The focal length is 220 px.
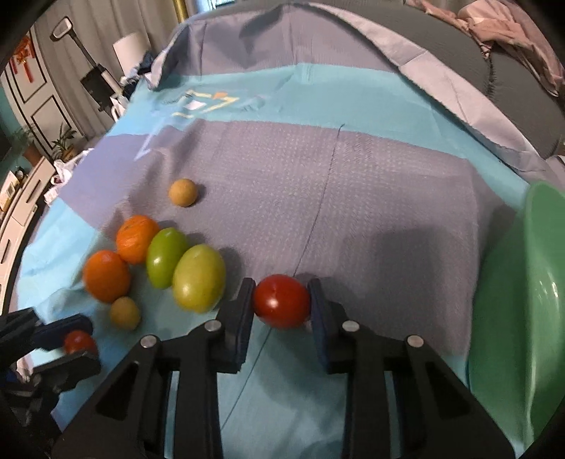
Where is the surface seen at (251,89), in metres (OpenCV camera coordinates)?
(-0.054, -0.241, 0.309)

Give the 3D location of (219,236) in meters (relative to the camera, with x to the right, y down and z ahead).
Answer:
(-0.050, 0.004, 0.165)

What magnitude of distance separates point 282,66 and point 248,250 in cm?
37.4

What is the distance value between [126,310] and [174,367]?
95 millimetres

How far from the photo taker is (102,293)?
0.391 feet

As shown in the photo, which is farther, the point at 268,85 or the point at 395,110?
the point at 268,85

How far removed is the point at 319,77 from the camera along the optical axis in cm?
29.6

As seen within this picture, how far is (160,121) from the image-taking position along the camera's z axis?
0.287 metres

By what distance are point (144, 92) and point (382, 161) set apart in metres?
0.568

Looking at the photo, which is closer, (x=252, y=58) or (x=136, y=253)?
(x=136, y=253)

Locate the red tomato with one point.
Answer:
[281,305]

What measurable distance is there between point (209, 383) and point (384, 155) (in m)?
0.187

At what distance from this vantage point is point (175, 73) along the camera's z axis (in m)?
0.381

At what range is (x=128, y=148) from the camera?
26.5 centimetres

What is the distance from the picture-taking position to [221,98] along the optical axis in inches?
11.89

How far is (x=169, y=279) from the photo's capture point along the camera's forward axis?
13.3cm

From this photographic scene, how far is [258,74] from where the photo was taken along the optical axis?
13.44 inches

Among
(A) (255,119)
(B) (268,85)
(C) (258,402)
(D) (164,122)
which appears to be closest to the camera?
(C) (258,402)
